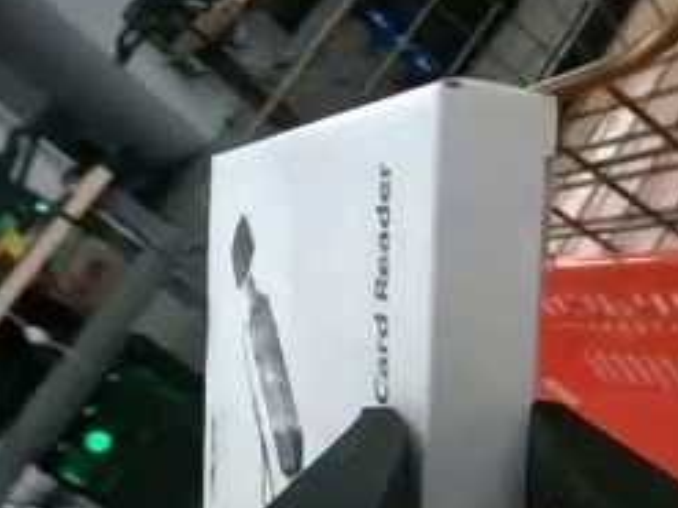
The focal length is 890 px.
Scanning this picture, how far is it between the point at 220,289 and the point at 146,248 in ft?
8.77

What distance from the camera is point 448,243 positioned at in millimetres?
95

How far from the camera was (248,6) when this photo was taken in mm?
3263

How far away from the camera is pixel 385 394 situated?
4.06 inches

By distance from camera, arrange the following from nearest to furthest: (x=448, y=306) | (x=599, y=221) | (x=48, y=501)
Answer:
(x=448, y=306)
(x=599, y=221)
(x=48, y=501)

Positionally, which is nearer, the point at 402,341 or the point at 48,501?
the point at 402,341

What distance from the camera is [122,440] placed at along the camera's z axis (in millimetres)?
2498

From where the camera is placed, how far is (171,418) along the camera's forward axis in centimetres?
254.7

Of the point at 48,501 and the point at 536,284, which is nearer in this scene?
the point at 536,284

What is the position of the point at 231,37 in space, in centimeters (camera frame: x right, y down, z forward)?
(-38.4, -78.7, 330.3)

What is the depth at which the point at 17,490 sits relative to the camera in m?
2.56

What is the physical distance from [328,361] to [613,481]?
0.159ft

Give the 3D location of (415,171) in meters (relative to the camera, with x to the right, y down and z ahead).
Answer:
(0.009, -0.009, 0.097)

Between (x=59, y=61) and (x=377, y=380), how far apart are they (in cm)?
384.4

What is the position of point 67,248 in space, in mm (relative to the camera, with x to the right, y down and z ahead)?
(-813, -14, 2733)

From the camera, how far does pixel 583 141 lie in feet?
1.51

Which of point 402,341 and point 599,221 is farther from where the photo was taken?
point 599,221

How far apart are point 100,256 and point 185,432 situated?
62.4cm

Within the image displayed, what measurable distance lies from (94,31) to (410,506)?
3847 millimetres

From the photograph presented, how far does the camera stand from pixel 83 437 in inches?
97.16

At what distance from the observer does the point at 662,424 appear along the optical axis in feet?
0.91

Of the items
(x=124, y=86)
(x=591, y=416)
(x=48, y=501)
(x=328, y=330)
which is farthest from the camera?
(x=124, y=86)

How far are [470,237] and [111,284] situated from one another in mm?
2759
